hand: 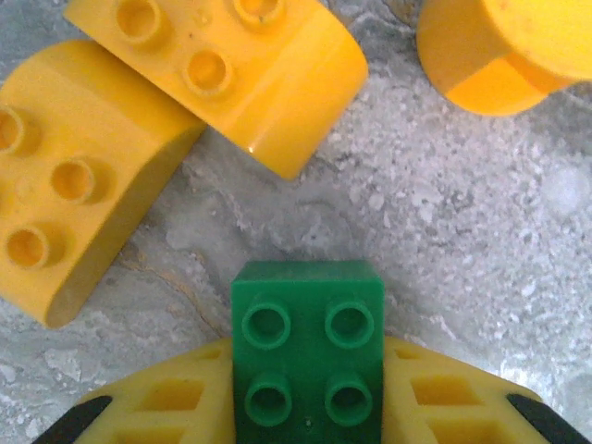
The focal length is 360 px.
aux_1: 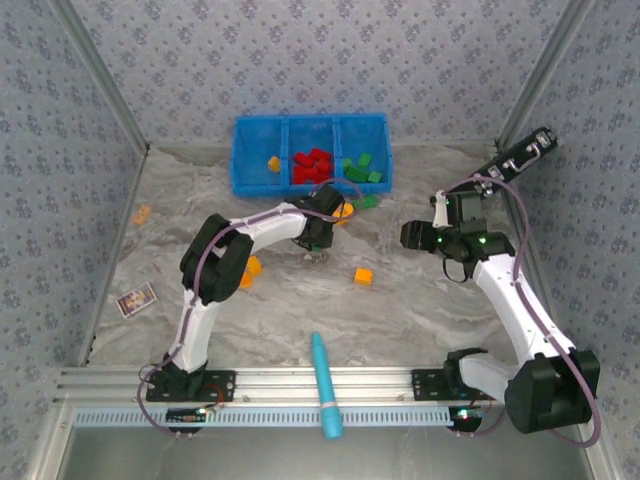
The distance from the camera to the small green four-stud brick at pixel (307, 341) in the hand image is 72 mm.
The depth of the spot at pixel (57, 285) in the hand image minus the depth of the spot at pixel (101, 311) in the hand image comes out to -20 mm.
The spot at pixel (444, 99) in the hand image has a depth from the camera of 89 mm.
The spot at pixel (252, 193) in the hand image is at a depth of 91 mm.
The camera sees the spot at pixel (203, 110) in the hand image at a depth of 71 mm.
